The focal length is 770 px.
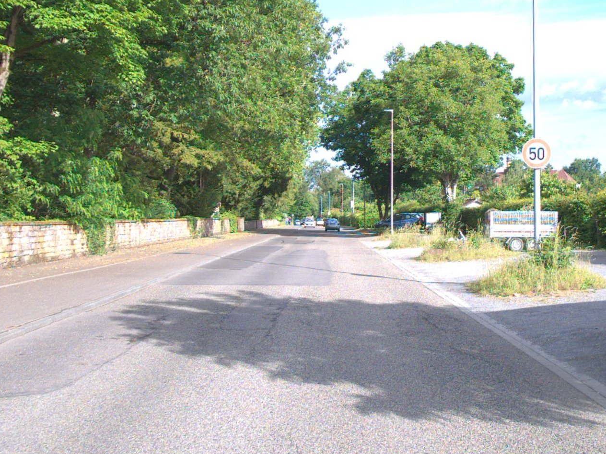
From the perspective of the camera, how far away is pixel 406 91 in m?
54.0

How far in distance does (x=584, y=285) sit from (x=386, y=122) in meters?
47.0

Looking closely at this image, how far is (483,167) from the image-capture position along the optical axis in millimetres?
65341

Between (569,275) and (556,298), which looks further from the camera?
(569,275)

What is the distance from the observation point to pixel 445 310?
458 inches

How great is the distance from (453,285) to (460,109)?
1551 inches

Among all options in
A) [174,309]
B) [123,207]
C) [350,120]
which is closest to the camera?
[174,309]

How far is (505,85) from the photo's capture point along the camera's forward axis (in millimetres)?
60857

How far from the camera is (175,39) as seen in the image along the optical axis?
31.5 meters

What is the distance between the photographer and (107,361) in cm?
730

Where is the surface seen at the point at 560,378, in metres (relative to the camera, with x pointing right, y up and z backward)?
(2.27, -1.27, -6.67)

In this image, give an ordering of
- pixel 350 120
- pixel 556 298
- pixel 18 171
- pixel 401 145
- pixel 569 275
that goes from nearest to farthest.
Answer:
pixel 556 298, pixel 569 275, pixel 18 171, pixel 401 145, pixel 350 120

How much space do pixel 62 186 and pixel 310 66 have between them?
18429 mm

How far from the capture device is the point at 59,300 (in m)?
11.6

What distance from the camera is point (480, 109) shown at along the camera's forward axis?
52.8 m

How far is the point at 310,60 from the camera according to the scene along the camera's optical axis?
4696 centimetres

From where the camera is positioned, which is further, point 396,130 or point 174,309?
point 396,130

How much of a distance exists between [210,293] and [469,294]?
15.3 ft

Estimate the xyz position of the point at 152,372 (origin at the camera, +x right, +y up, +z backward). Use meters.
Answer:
(-1.28, -1.19, -6.79)

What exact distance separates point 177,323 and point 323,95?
34.3 metres

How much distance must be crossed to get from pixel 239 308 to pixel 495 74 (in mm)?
48455

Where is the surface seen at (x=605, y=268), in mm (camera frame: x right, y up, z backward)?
(6870, -905, -17124)

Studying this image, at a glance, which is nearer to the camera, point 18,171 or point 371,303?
point 371,303
